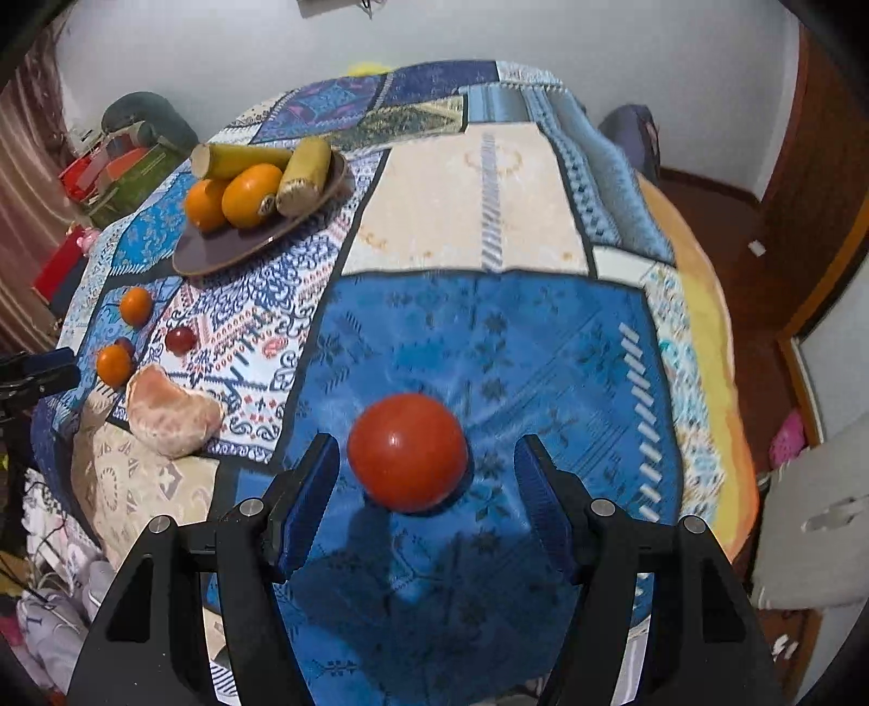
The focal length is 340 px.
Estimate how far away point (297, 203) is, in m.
0.228
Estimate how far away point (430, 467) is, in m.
0.117
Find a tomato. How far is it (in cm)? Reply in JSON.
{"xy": [408, 452], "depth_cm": 11.7}
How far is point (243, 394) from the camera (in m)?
0.175
